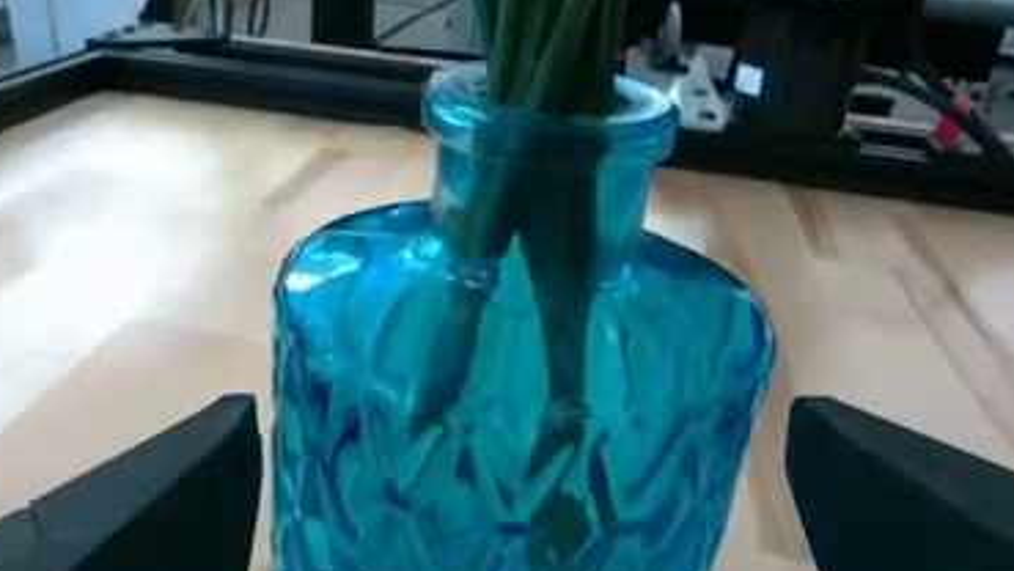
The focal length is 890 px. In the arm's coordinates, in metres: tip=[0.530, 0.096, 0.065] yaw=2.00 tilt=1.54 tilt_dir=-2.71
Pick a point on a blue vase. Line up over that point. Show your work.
Blue vase: pixel (523, 473)
Going straight down, the gripper lands at: (532, 431)
Offset right in the image ≈ -0.002 m
Offset up in the image ≈ -0.012 m
Image right, in the arm's axes = (cos(yaw), sin(yaw)) = (cos(2.00), sin(2.00)) = (-0.416, 0.909)
Image up, in the arm's axes = (-sin(yaw), cos(yaw)) = (-0.909, -0.416)
Move = offset right × image right + offset up × image up = -0.002 × (-0.416, 0.909) + (-0.012) × (-0.909, -0.416) = (0.012, 0.003) m
New position = tip + move = (0.530, 0.096) + (0.012, 0.003) = (0.542, 0.099) m
Distance to move = √(0.012² + 0.003²) = 0.012 m
Lined up before moving (within 0.02 m)? 0.012 < 0.02, so yes
